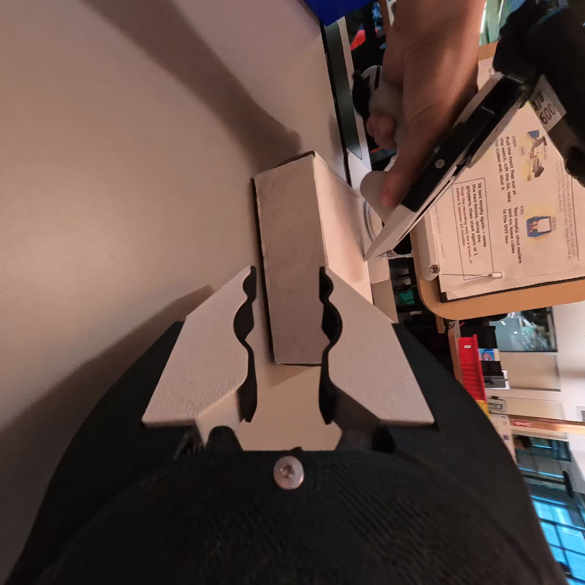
Which object has the greater depth, the spot at pixel (344, 234) or the spot at pixel (510, 439)? The spot at pixel (510, 439).
Where along the depth axis is the spot at pixel (179, 86), counting from the camera in m? 0.163 meters.
Answer this for the image: the spot at pixel (200, 508) closer to the camera than the spot at pixel (436, 0)? (yes/no) Yes.
